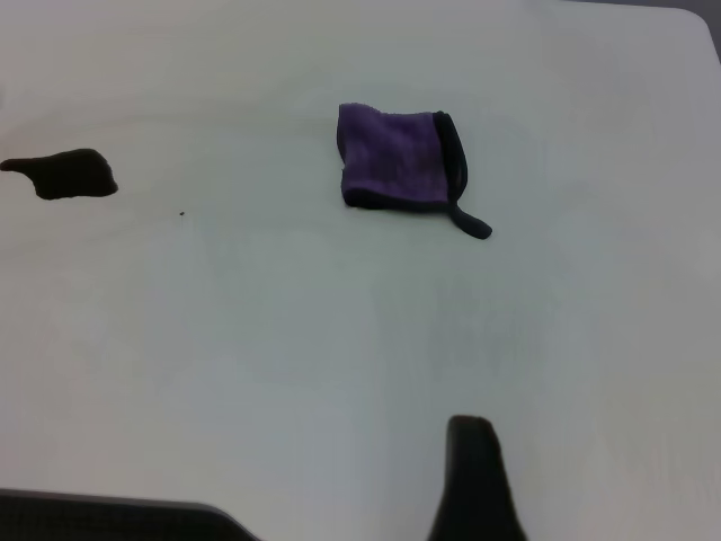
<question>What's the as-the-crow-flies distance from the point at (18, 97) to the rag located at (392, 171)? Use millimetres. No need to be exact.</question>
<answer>365</answer>
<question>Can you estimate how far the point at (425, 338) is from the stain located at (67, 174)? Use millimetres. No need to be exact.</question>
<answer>347</answer>
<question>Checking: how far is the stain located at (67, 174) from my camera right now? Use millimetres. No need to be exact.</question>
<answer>609</answer>
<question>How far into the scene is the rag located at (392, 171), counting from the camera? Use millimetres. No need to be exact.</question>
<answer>605</answer>
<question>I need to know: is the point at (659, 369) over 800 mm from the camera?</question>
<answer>No.</answer>
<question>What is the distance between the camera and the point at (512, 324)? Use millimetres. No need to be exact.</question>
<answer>538</answer>
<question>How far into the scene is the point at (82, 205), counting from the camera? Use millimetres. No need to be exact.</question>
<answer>591</answer>
